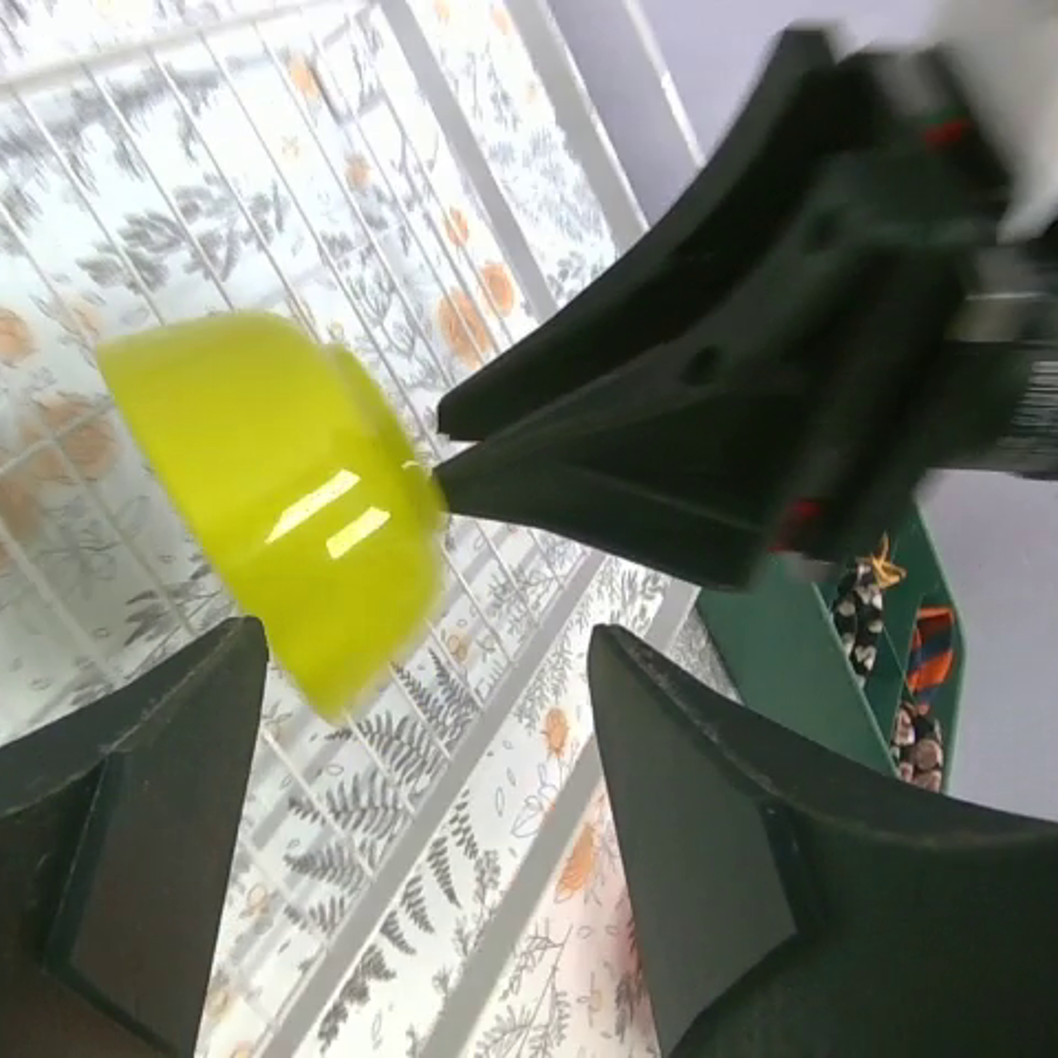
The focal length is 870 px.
Operator: The lime-green bowl at <285, 497> stays where it is. Does the dark green compartmented tray at <836, 662> need to be moved left or right to reach it?
A: right B: left
Robot: B: left
Operator: Taking the dark green compartmented tray at <836, 662> as the reference, is the lime-green bowl at <285, 497> closer or farther from the camera's point of view?
A: farther B: closer
Robot: B: closer
Operator: With the lime-green bowl at <285, 497> as the reference, is the dark green compartmented tray at <836, 662> down or up on screen?
A: up B: down
Robot: B: down
